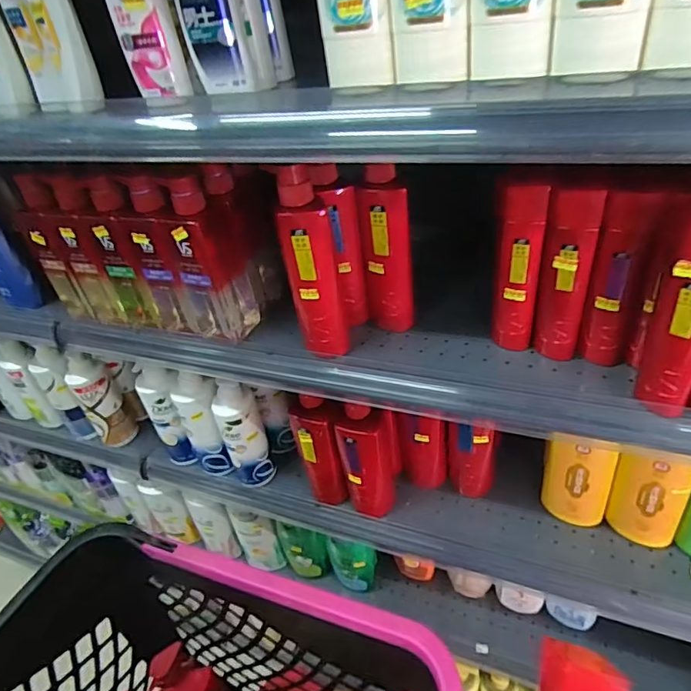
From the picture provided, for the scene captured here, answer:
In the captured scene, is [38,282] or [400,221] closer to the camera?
[400,221]

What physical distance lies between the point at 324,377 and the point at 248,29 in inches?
16.10

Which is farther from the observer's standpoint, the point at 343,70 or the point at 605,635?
the point at 605,635

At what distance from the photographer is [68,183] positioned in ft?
1.895

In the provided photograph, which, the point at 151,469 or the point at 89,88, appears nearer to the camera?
the point at 89,88

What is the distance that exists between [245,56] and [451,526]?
0.711 m

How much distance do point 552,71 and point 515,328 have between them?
10.64 inches

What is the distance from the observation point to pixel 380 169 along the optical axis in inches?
19.77

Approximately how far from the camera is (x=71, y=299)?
728 mm

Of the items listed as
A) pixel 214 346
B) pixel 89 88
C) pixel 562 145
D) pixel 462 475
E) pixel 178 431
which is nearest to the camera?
pixel 562 145

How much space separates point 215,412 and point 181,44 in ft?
1.674

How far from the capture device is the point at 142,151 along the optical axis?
547mm

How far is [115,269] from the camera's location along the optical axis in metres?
0.630

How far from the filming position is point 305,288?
1.759 feet

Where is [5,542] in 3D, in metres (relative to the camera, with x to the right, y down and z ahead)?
(-1.130, 0.650, 1.740)

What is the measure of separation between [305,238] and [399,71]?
182 mm

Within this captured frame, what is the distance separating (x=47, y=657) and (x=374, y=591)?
56.4 centimetres

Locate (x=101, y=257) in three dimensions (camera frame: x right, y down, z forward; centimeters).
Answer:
(-31.1, -11.5, 62.6)

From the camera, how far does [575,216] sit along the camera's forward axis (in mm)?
447

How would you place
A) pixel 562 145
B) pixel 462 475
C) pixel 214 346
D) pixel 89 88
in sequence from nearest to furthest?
pixel 562 145 → pixel 89 88 → pixel 214 346 → pixel 462 475

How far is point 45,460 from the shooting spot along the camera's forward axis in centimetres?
120.9

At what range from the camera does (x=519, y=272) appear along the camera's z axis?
48.9cm

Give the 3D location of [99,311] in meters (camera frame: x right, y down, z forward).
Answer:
(-0.356, -0.053, 0.719)
